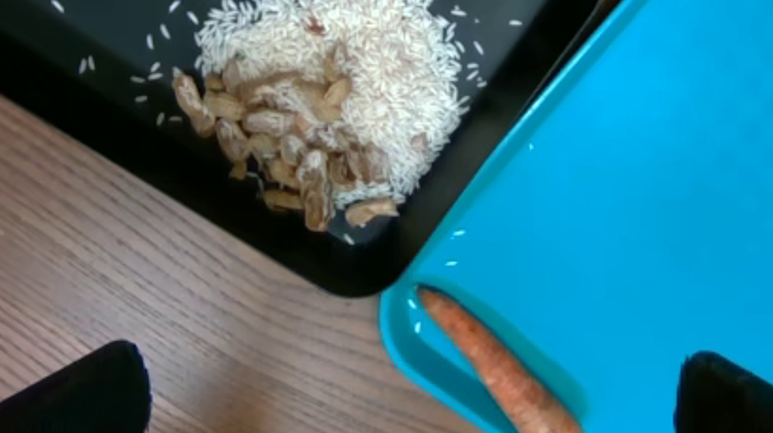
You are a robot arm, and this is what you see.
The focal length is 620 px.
Would you be wrong to say the teal tray seen at (738, 202) is in neither the centre nor the right of the picture? yes
The teal tray seen at (738, 202) would end up on which side, right or left, if the picture were turned through 360°? right
